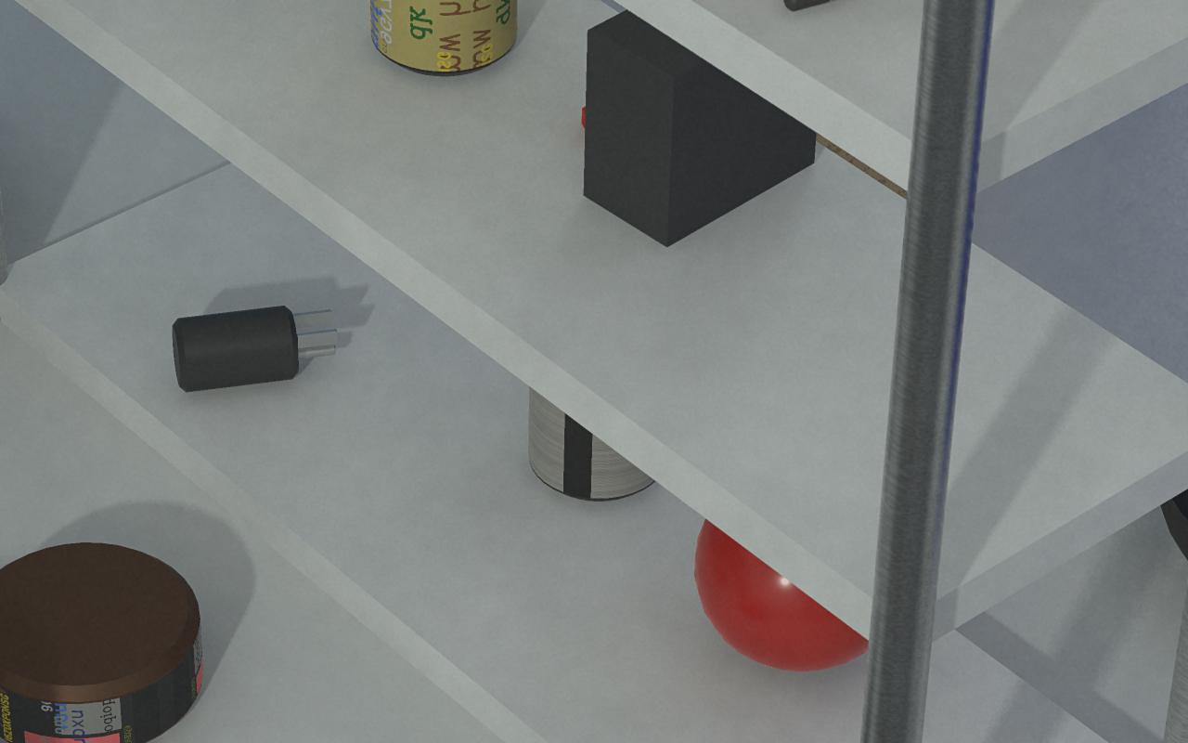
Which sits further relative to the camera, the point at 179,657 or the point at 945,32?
the point at 179,657

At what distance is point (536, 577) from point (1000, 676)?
0.575 feet

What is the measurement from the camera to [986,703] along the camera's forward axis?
1.43 meters

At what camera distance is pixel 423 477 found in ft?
5.00

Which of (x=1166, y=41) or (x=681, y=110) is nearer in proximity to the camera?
(x=1166, y=41)

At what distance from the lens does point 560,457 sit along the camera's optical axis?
1.50 metres

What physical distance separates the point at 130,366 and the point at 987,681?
368 mm

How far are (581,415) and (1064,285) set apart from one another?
0.41 metres

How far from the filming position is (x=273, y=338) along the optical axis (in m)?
1.55

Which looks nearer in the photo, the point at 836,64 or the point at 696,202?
the point at 836,64

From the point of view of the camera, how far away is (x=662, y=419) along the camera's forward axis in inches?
50.61

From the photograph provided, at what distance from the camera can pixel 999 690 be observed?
1438mm

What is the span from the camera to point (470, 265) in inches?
53.07

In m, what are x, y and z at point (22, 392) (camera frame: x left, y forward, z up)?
(0.227, 1.588, -0.008)

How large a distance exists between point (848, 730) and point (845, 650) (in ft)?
0.10

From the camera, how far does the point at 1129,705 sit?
1459 mm

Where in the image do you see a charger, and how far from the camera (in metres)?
[247,346], 1.548 metres

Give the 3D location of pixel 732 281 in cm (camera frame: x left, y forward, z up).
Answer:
(-4.7, 134.4, 3.0)
